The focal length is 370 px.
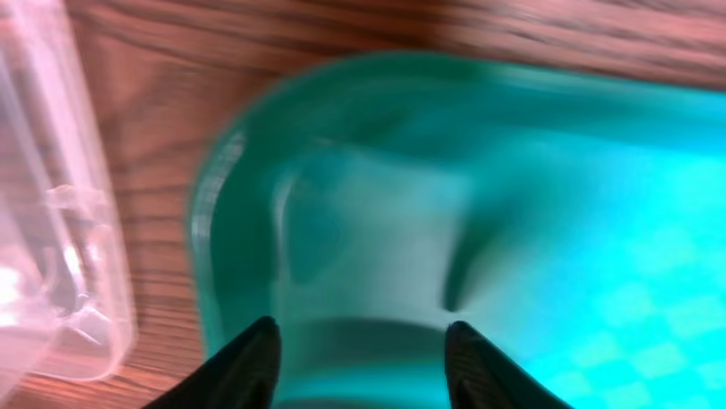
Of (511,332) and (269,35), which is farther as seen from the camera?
(511,332)

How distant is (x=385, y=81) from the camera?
0.247ft

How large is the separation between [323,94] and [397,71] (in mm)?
16

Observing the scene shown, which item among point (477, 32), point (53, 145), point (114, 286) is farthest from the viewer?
point (114, 286)

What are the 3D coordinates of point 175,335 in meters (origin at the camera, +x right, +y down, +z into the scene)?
(-0.068, 0.047, 0.131)

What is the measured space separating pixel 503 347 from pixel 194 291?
97mm

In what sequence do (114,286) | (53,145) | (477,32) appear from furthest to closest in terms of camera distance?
(114,286)
(53,145)
(477,32)

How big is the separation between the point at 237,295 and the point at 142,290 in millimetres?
35

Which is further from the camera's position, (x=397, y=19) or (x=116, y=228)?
(x=116, y=228)

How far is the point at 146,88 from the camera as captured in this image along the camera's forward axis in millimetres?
84

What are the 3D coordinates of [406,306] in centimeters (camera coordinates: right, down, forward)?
(1.2, 2.9, 10.7)

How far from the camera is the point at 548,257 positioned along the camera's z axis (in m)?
0.091

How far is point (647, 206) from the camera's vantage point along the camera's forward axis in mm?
80

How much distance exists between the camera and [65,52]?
0.255ft

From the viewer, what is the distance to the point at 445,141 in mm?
80

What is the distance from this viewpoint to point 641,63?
0.224 feet

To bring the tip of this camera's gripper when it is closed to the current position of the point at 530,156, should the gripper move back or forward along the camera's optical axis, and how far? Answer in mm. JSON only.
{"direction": "back", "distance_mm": 17}

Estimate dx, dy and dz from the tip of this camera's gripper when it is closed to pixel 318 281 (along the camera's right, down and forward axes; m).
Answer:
(-0.012, -0.012, 0.011)

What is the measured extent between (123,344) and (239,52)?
0.119 meters

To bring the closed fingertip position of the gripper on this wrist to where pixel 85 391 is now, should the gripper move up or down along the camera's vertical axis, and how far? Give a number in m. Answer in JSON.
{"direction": "down", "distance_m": 0.048}

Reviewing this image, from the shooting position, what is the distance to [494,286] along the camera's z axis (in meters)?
0.099

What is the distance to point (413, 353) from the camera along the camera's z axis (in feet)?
0.383

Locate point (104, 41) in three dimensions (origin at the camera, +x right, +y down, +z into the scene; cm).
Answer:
(-5.7, -3.6, 7.9)

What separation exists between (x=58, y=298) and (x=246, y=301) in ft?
0.197

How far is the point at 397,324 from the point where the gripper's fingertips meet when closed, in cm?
1.9

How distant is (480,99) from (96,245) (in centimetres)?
11.1

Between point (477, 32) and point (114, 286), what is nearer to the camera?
point (477, 32)
